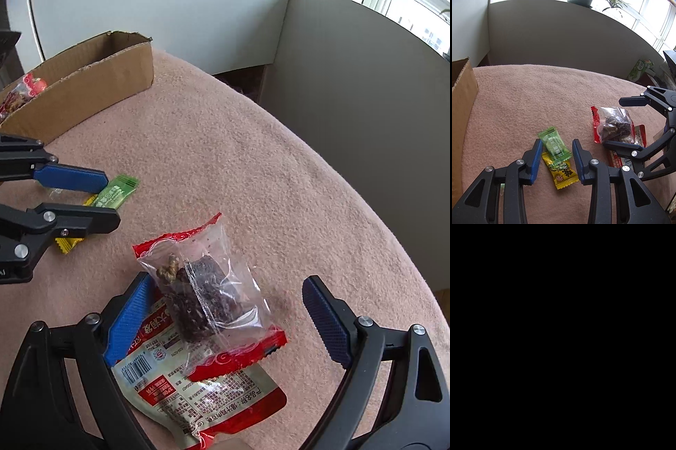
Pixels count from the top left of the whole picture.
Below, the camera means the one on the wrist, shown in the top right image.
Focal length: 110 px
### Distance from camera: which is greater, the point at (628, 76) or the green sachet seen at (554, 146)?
The point at (628, 76)

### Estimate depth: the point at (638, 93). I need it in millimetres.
263 millimetres

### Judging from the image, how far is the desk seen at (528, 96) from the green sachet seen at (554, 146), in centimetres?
8.6 centimetres

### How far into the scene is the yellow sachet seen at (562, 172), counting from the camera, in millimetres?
102 millimetres

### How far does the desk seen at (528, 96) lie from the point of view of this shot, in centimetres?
15.6 centimetres

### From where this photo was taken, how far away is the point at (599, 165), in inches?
2.8 inches

